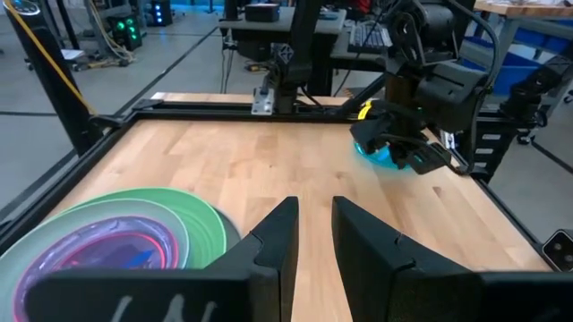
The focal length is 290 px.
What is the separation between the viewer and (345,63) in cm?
108.1

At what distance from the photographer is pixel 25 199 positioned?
5.392 feet

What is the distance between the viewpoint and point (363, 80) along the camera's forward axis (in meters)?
1.109

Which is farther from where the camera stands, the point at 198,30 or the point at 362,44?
the point at 198,30

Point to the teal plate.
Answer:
(380, 155)

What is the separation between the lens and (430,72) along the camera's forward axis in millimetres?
362

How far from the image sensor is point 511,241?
1.376 ft

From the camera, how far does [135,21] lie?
451.4 centimetres

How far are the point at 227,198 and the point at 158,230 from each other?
13.4 centimetres

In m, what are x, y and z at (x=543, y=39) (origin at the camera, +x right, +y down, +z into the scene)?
(1.875, -0.913, 2.110)

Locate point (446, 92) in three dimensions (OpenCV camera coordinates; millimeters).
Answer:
(187, -85, 342)

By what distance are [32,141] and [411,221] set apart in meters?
2.756

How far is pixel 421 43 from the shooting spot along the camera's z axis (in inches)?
14.34

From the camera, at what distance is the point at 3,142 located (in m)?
2.141

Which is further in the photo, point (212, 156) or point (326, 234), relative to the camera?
point (212, 156)

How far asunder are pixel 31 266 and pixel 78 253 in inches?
1.61

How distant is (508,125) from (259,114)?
0.627m

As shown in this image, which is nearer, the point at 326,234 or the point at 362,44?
the point at 326,234
